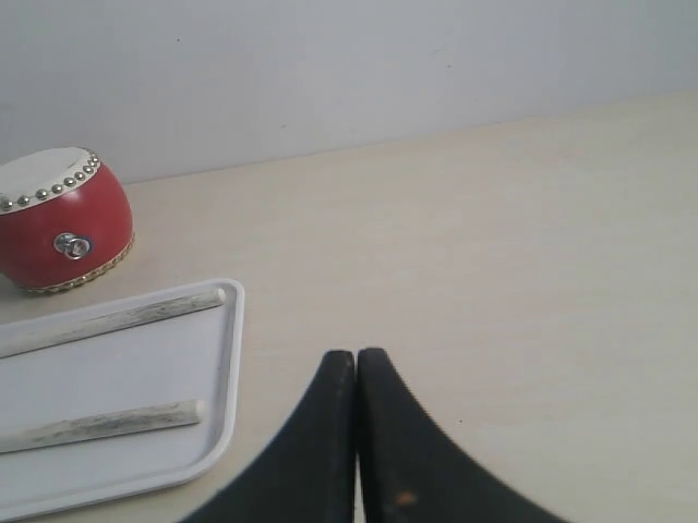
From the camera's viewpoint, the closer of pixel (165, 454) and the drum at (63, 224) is pixel (165, 454).
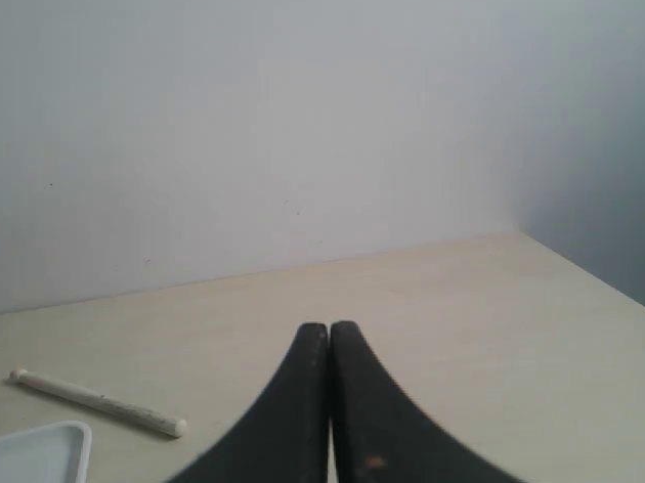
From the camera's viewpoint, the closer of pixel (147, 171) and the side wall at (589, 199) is pixel (147, 171).
